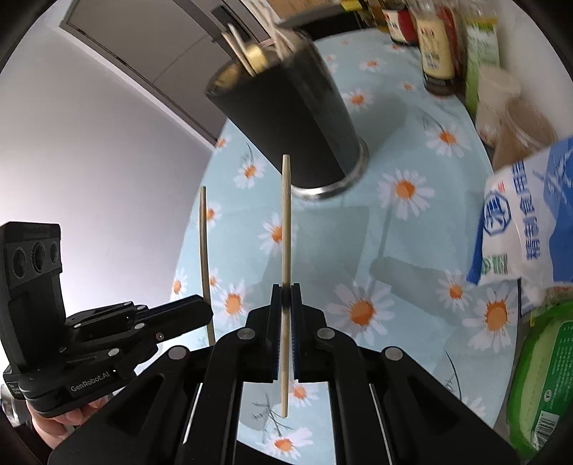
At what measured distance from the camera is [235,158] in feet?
1.235

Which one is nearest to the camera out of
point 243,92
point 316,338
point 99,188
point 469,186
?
point 316,338

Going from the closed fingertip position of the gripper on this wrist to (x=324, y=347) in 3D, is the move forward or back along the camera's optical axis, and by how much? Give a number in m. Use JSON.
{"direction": "back", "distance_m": 0.056}

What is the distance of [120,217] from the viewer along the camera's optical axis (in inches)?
42.86

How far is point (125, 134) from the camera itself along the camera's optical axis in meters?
1.052

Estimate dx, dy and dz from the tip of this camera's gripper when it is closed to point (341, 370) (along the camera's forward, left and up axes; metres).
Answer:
(-0.070, -0.017, -0.006)

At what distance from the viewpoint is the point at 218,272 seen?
29.5 centimetres

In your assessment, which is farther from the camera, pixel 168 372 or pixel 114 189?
pixel 114 189

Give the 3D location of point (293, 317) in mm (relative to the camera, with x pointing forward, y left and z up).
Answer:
(92, -4, -35)

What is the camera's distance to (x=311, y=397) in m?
0.174

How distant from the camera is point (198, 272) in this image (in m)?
0.316

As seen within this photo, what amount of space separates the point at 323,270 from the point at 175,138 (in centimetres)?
166.9

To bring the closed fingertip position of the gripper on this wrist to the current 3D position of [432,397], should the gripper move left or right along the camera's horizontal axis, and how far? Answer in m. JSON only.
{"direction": "right", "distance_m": 0.045}

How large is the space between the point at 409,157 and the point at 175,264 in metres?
1.588

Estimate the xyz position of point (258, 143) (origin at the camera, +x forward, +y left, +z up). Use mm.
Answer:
(198, 25, 90)

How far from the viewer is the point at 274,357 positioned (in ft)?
0.228

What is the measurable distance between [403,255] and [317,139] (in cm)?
13.3

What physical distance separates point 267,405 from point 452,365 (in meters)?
0.192

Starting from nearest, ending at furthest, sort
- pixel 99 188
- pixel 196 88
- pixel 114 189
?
pixel 99 188, pixel 114 189, pixel 196 88

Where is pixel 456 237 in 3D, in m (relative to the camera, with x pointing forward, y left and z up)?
(0.161, -0.162, 0.000)

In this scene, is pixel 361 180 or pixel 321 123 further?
pixel 361 180

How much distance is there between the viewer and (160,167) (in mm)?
1327

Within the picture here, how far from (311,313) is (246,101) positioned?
0.151 meters

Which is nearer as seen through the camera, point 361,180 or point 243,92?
point 243,92

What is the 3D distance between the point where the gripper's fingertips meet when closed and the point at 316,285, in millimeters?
96

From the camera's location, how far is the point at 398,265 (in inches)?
7.26

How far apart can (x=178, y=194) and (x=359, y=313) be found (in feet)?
5.268
